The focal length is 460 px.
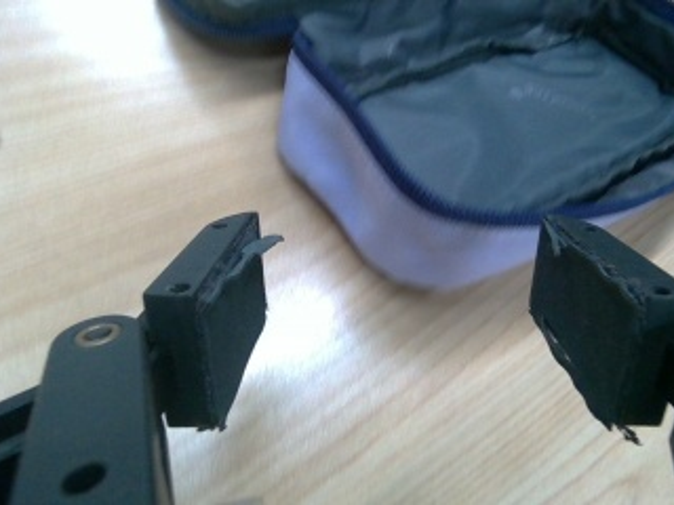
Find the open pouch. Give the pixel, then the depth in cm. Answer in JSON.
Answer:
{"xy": [544, 116], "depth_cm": 21.1}

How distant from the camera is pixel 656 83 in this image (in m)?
0.237

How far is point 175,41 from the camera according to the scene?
21.0 cm

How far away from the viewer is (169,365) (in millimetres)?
65

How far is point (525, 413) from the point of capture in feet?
0.465

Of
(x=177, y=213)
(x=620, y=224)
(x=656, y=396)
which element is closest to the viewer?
(x=656, y=396)

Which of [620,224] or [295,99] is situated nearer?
[295,99]

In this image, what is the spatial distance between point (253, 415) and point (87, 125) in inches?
4.94

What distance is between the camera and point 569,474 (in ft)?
0.437

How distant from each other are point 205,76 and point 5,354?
0.424 feet

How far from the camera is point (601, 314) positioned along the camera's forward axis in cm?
6.2

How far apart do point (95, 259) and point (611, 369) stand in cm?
14.5

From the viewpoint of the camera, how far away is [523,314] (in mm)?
161

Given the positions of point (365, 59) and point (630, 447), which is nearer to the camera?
point (630, 447)

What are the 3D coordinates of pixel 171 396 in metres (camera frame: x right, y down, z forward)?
(-0.024, 0.021, 0.068)

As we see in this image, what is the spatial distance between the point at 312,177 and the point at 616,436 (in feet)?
0.442

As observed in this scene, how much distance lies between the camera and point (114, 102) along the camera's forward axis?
7.29 inches

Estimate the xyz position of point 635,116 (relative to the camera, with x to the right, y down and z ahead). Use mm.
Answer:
(151, -69, 219)
